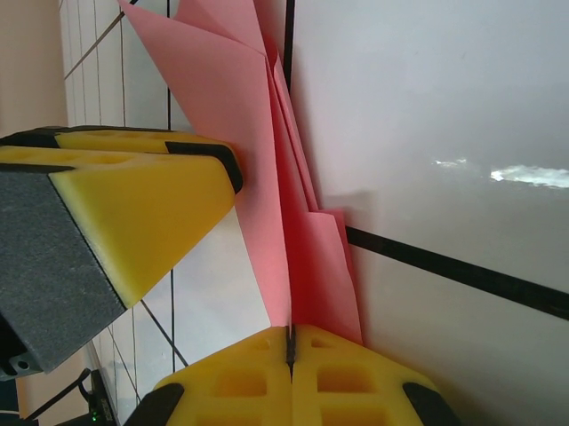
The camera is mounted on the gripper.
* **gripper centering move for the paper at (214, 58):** Left: 2.4 cm, then up: 6.8 cm
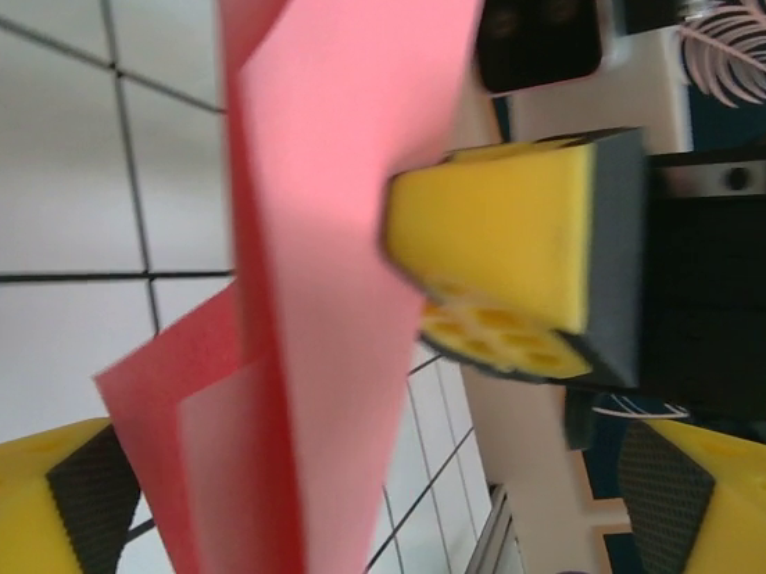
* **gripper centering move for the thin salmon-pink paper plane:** Left: 1.7 cm, then up: 1.8 cm
